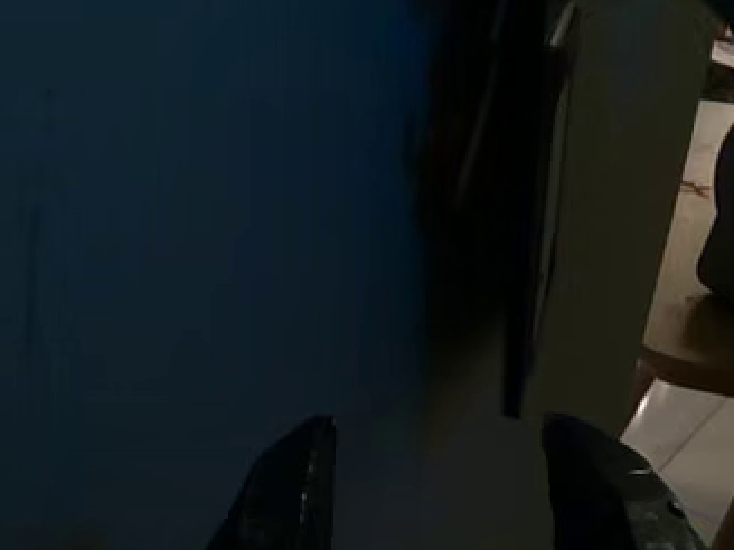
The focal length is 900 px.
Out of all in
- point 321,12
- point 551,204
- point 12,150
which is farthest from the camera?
point 551,204

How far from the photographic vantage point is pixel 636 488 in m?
0.086

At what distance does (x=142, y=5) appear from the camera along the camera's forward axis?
128mm

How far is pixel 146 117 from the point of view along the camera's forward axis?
5.25 inches

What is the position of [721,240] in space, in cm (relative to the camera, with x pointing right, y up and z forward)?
(24.8, 2.3, 63.4)

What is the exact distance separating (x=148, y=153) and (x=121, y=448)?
0.156ft

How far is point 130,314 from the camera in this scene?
0.458 feet

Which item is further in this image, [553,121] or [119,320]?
[553,121]

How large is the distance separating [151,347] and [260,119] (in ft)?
0.142

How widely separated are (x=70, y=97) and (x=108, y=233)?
0.068 ft

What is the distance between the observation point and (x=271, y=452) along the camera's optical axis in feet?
0.321

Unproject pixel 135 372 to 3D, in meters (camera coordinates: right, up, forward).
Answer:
(-0.037, -0.016, 0.144)

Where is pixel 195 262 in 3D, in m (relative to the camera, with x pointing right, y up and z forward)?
(-0.028, 0.002, 0.150)

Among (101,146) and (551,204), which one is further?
(551,204)

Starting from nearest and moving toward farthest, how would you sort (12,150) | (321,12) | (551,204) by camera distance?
(12,150) → (321,12) → (551,204)

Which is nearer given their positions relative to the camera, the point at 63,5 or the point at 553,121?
the point at 63,5

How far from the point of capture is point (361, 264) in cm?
20.2

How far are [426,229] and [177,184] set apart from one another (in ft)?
0.298

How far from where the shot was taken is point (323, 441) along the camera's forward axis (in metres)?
0.101

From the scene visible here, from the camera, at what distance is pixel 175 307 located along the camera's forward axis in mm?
148

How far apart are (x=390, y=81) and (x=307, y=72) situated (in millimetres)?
31

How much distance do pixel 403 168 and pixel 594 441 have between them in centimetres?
12.0

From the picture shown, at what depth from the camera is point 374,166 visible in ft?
0.645
